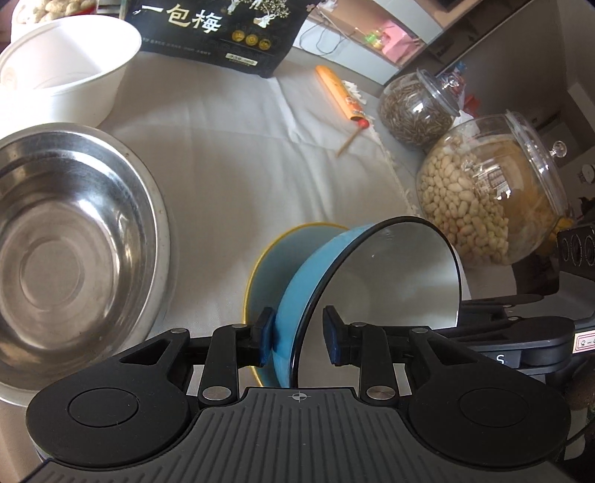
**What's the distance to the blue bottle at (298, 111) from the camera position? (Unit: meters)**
No blue bottle in view, so I can't say.

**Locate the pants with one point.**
I'd need a view that shows the pants, and this one doesn't.

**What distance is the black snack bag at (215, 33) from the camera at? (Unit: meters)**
The photo places the black snack bag at (215, 33) at a depth of 0.276 metres.

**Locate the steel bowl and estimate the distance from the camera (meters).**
(74, 242), 0.152 metres

